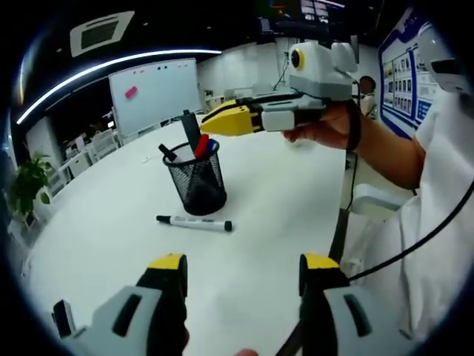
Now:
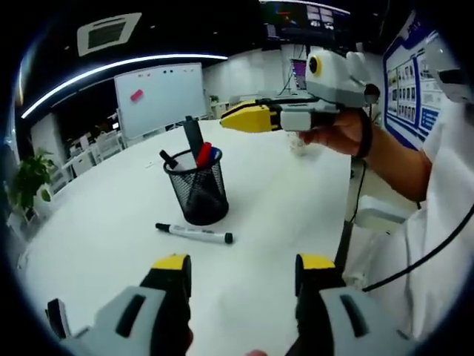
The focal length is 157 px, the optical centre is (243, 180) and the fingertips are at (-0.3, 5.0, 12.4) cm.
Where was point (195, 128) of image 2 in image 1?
[192, 121]
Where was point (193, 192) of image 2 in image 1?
[193, 183]
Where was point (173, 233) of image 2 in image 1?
[174, 224]
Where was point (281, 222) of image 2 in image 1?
[277, 211]
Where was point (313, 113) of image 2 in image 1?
[297, 110]
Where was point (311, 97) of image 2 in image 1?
[295, 92]
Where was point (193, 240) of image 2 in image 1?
[194, 229]
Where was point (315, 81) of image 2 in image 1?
[298, 75]
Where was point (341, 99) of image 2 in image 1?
[327, 93]
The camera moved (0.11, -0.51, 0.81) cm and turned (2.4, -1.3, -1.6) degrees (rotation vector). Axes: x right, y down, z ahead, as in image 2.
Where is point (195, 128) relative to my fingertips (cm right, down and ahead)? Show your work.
In image 1: (192, 121)
Lens distortion: small
Corrected for the turn = (192, 121) rotated by (-2.4, 1.3, 1.6) degrees = (198, 127)
Parallax in x = 198 - 195 = 3 px, too small to triangulate
Depth ≈ 19.4 cm
Right of the camera ≈ -6.4 cm
Down from the camera ≈ -6.9 cm
Offset = (right, down, depth) - fingertips = (-6.4, -6.9, 19.4) - (-0.3, 5.0, 12.4) = (-6.1, -11.9, 7.0) cm
Between the fingers? no
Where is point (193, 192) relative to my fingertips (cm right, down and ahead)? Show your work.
In image 1: (193, 183)
Lens distortion: small
Corrected for the turn = (193, 183) rotated by (-2.4, 1.3, 1.6) degrees = (197, 188)
Parallax in x = 197 - 193 = 4 px, too small to triangulate
Depth ≈ 20.2 cm
Right of the camera ≈ -6.6 cm
Down from the camera ≈ 1.6 cm
Offset = (right, down, depth) - fingertips = (-6.6, 1.6, 20.2) - (-0.3, 5.0, 12.4) = (-6.3, -3.4, 7.8) cm
Between the fingers? no
